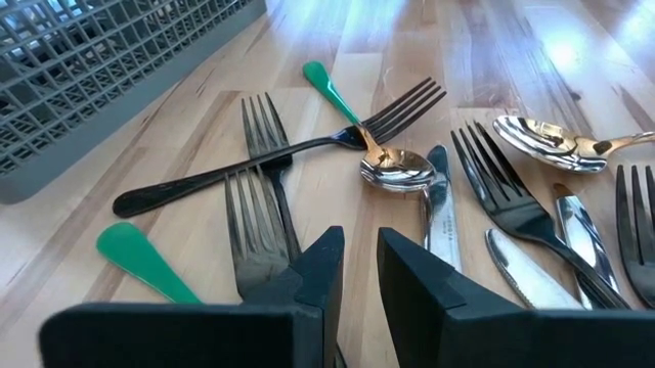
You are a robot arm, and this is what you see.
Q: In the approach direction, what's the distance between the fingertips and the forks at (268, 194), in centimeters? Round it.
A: about 8 centimeters
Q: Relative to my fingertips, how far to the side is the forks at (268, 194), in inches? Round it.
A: 2 inches left
